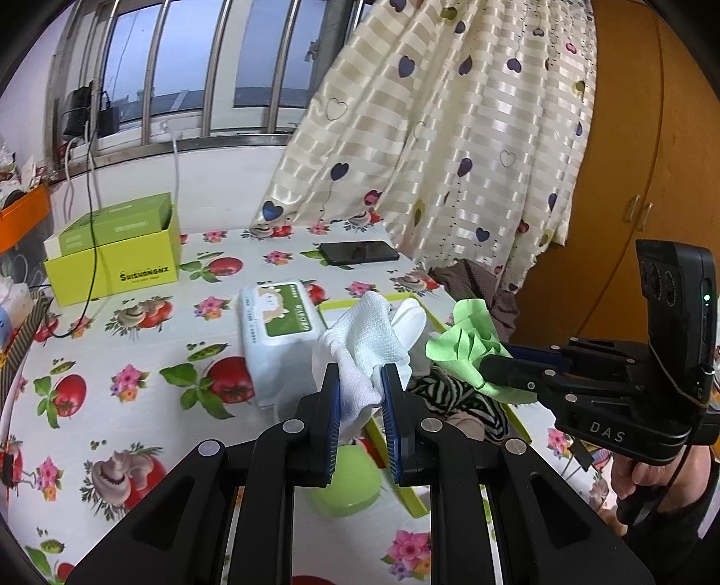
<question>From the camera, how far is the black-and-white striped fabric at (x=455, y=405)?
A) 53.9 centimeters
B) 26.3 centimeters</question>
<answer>B)</answer>
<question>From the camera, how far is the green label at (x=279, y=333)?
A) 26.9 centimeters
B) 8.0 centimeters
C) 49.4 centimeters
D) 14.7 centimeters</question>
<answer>A)</answer>
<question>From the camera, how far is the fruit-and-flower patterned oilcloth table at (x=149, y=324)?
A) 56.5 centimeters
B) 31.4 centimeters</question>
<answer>B)</answer>
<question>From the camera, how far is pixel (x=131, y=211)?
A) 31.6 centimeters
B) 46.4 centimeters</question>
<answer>A)</answer>
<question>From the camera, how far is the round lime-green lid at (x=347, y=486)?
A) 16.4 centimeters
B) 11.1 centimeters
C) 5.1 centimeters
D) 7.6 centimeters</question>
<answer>A)</answer>
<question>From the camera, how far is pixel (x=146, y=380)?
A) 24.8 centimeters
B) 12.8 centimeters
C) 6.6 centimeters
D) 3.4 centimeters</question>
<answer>A)</answer>
